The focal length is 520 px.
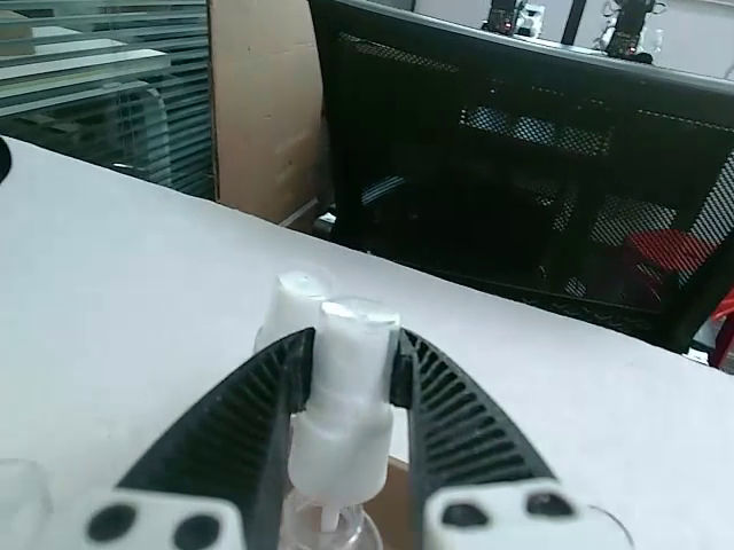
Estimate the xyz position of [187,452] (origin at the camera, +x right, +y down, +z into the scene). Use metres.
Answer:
(-0.033, 0.031, 0.091)

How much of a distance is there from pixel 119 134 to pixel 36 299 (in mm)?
753

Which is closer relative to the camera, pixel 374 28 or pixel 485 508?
pixel 485 508

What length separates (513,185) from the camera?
528mm

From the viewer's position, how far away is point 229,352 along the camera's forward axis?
344 millimetres

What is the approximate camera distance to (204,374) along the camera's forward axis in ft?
1.06

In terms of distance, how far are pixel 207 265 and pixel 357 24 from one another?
26.9cm

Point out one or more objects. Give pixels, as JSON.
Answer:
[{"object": "clear bottle", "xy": [329, 536]}]

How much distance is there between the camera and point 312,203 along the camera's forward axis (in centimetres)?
143.2

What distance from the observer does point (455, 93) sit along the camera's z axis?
491 mm

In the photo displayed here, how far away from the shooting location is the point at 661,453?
32.3cm

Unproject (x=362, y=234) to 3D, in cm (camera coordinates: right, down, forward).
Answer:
(-1.7, -5.2, 65.2)

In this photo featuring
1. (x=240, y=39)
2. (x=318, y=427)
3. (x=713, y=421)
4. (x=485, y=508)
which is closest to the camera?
(x=485, y=508)

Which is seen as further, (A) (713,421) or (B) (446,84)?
(B) (446,84)

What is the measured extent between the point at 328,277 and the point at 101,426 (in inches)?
8.07

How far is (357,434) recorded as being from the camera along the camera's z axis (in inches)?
5.36

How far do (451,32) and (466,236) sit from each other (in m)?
0.21

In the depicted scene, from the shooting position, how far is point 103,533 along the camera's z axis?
71 mm
